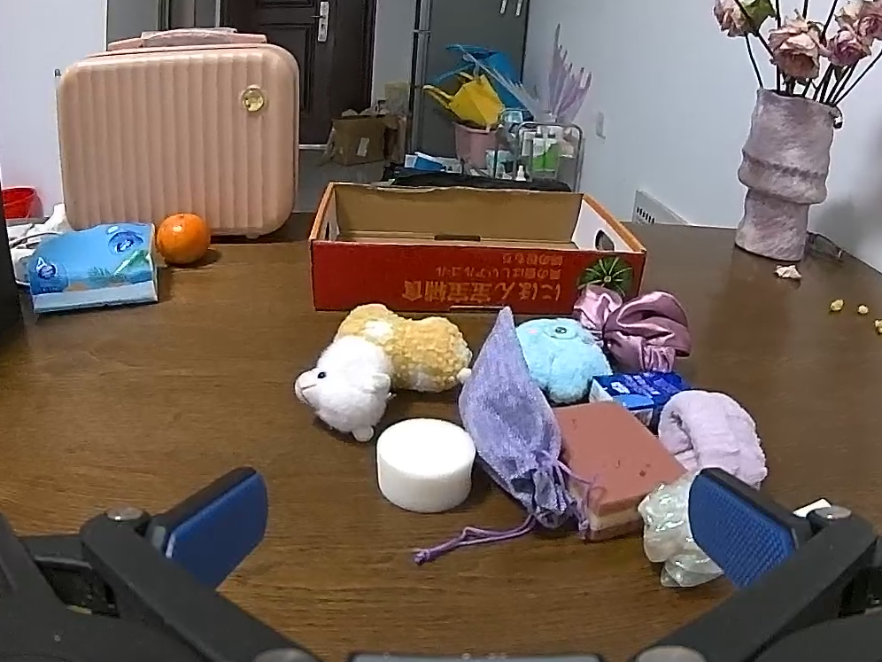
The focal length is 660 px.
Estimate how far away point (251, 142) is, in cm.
73.5
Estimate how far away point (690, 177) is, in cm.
162.1
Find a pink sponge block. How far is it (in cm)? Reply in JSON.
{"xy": [614, 460], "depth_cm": 39.9}
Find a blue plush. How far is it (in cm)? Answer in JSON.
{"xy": [564, 355], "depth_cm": 52.3}
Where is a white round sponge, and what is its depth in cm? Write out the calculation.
Position in the image: (421, 455)
Endpoints: (377, 465), (472, 465)
Size in the image = 472 - 377 = 95 px
Real size ≈ 5.7 cm
Depth = focal length · real size / size in the image = 660 · 5.7 / 95 = 39.6 cm
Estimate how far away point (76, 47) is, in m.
2.401
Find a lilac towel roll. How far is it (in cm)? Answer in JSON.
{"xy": [707, 428], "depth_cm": 41.5}
